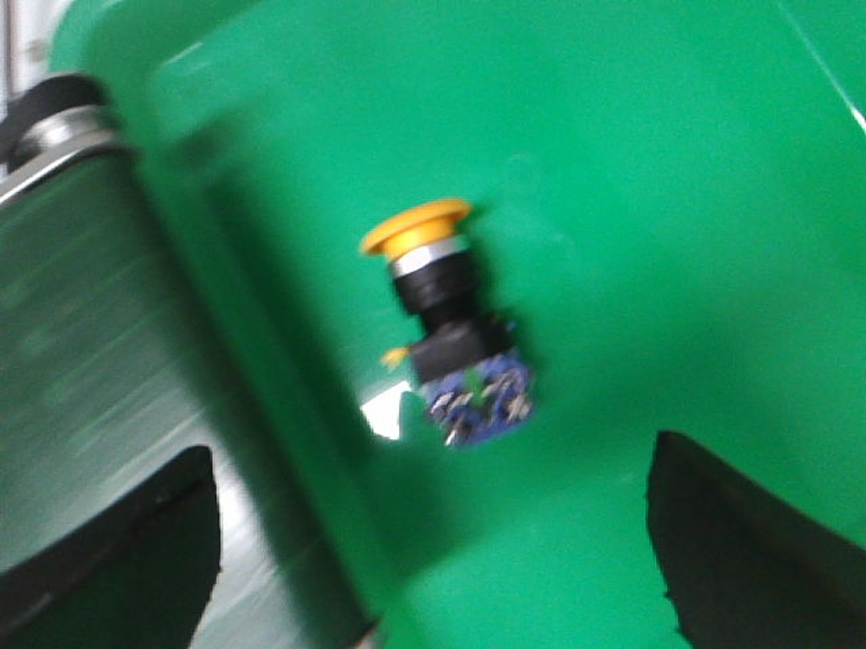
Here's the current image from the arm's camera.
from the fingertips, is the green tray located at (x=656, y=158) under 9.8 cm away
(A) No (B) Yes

A

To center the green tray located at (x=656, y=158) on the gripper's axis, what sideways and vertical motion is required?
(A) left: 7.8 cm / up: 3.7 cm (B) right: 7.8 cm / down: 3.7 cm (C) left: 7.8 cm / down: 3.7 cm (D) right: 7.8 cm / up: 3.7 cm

D

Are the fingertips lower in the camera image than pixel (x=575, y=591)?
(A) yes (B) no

B

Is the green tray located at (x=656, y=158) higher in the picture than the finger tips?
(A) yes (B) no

A

